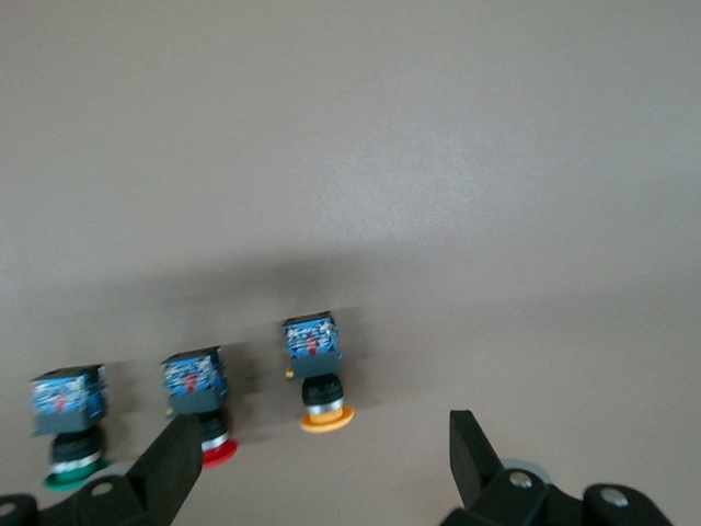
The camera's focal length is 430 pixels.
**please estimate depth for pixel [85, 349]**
31.6 centimeters

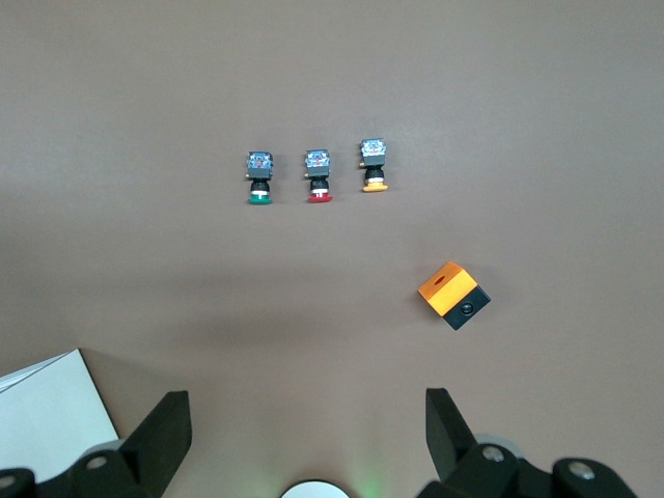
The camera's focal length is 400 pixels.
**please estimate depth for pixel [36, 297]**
67.9 centimeters

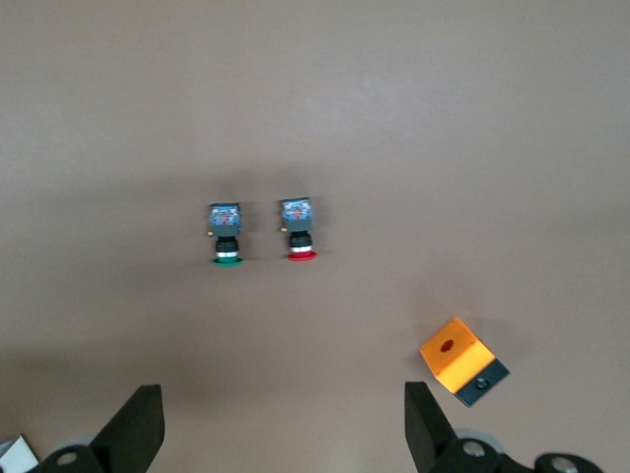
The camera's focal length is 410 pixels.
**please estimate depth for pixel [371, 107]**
50.8 centimeters

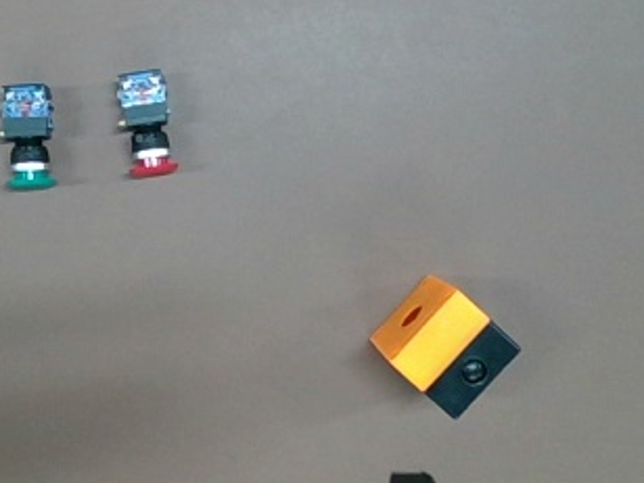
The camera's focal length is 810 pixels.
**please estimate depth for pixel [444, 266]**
67.3 centimeters

